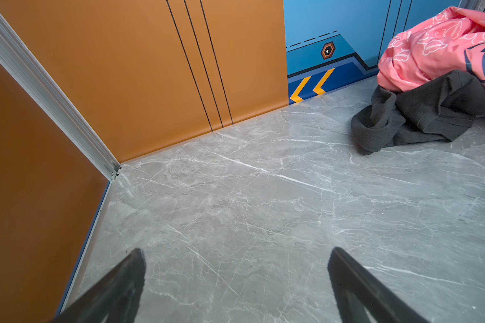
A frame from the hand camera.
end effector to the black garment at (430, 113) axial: 27 centimeters
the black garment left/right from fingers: Right 35 centimeters
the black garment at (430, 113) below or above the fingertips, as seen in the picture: Above
